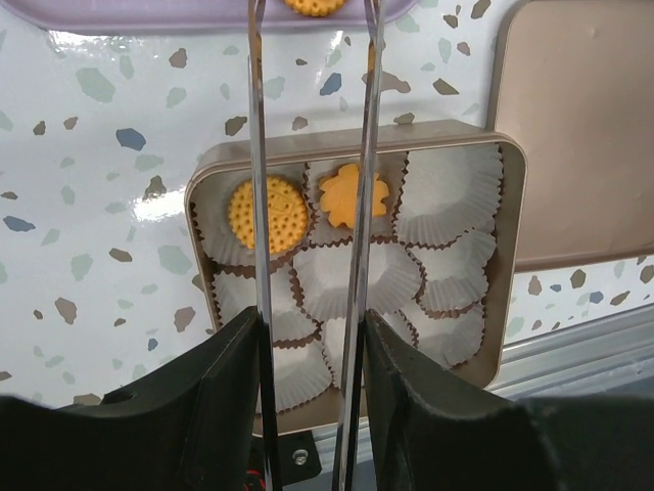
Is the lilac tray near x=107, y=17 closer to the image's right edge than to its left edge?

No

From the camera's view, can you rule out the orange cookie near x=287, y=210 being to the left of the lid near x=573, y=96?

No

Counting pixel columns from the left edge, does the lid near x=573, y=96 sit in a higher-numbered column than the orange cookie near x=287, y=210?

Yes

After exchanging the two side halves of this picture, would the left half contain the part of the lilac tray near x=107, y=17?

No

